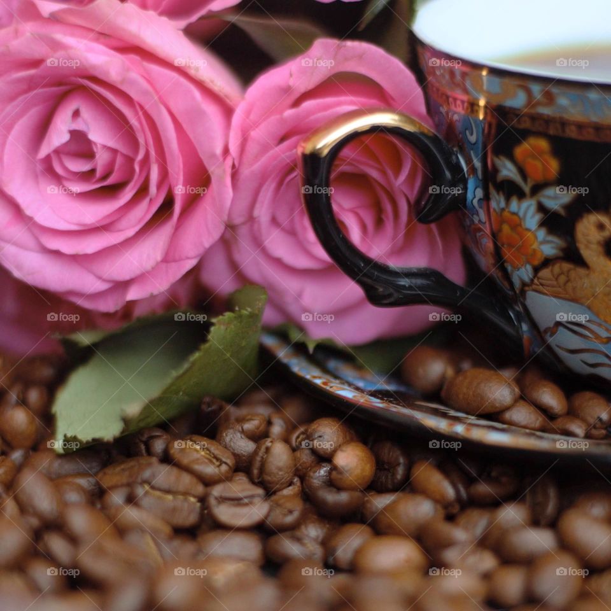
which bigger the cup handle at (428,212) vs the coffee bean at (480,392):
the cup handle
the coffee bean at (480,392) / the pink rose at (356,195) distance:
41 mm
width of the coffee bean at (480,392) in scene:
7 mm
